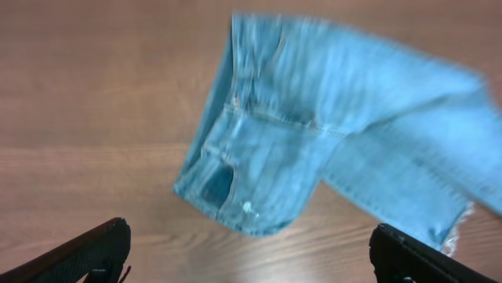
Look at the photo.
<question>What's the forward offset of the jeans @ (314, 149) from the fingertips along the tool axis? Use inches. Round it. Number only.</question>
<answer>12</answer>
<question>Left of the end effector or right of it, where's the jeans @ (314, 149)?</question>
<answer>right</answer>
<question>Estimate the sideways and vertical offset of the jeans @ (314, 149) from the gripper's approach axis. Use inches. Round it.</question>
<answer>right: 4, then down: 5</answer>
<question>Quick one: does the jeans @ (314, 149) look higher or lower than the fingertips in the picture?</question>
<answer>higher</answer>
